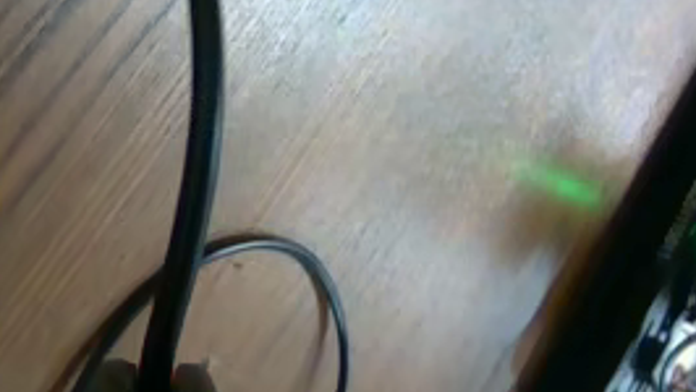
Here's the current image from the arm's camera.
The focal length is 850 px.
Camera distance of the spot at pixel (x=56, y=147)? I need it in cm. 16.6 cm.
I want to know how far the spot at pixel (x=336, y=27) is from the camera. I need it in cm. 22.4 cm.
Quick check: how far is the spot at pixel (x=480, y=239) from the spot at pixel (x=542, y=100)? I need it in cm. 5.7 cm.
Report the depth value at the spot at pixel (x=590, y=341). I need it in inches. 17.4 in.
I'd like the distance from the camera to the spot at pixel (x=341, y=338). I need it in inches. 10.9 in.
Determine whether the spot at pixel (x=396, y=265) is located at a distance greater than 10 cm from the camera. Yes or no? Yes.
